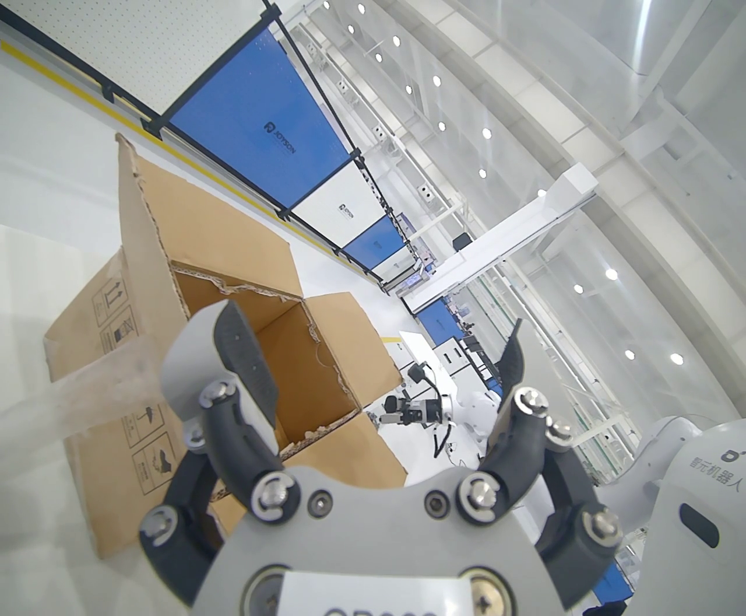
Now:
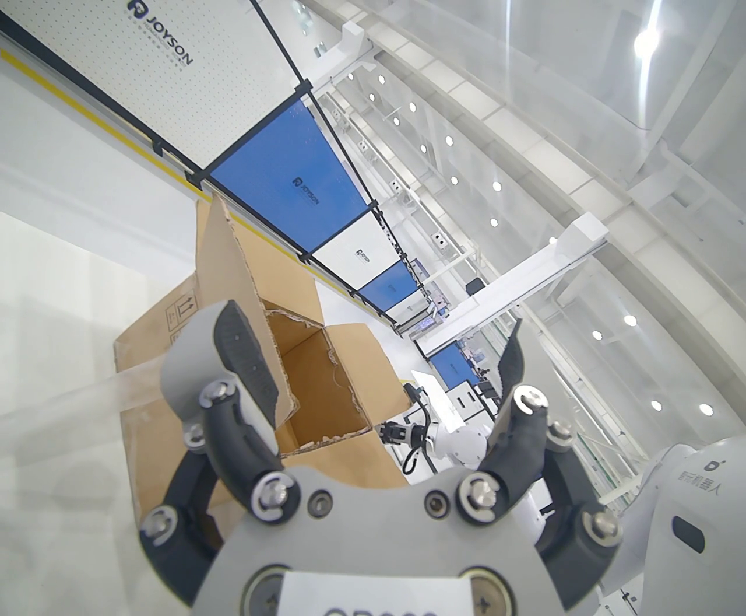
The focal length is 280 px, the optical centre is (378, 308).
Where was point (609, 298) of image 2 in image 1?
[593, 252]
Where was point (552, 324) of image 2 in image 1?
[536, 278]
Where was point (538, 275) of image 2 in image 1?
[525, 229]
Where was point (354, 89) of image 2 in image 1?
[331, 20]
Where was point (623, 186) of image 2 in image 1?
[616, 135]
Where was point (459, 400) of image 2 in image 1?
[446, 356]
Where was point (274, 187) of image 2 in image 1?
[244, 134]
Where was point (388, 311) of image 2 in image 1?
[374, 269]
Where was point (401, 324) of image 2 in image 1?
[387, 282]
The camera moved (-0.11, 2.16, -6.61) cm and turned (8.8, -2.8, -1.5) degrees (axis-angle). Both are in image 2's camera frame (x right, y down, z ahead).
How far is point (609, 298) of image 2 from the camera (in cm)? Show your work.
In image 1: (593, 252)
Lens distortion: too large to triangulate
Depth by eye ≈ 513.2 cm
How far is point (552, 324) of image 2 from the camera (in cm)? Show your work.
In image 1: (536, 278)
Lens distortion: small
Corrected for the turn = (536, 278) rotated by (-8.8, 2.8, 1.5) degrees = (554, 325)
Disparity in x = 554 − 552 = 2 px, too small to triangulate
Depth by eye ≈ 638.9 cm
